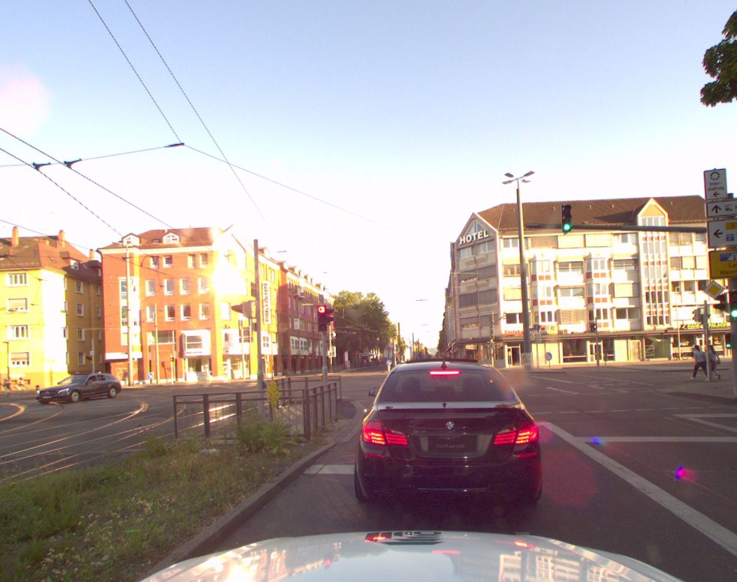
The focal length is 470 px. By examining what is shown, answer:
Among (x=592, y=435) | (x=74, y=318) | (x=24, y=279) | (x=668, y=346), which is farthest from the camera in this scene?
(x=74, y=318)

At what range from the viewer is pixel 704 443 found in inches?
272

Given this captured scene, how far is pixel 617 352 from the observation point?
2145 inches

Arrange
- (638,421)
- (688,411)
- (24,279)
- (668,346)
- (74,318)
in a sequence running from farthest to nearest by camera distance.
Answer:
(74,318)
(24,279)
(668,346)
(688,411)
(638,421)

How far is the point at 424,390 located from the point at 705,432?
274 inches

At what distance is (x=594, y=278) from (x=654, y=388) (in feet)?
138

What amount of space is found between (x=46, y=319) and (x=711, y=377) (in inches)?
2708

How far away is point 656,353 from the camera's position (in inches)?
2266

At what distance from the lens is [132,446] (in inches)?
361

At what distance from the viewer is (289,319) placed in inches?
3059

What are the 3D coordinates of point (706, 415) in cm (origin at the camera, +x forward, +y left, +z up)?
(996, -779, -280)

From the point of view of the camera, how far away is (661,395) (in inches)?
583

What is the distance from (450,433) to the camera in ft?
12.7

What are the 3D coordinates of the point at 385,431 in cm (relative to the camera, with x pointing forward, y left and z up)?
(398, -16, -123)

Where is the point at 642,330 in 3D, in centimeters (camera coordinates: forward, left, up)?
(5356, -3279, -464)

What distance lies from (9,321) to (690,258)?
83.2 m

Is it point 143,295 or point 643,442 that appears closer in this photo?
point 643,442

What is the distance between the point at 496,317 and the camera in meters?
56.3

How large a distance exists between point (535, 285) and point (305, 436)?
52.6m

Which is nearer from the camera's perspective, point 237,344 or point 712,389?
point 712,389

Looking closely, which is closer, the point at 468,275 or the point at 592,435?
the point at 592,435

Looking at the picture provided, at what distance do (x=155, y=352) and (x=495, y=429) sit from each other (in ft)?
206

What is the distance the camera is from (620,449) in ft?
21.9
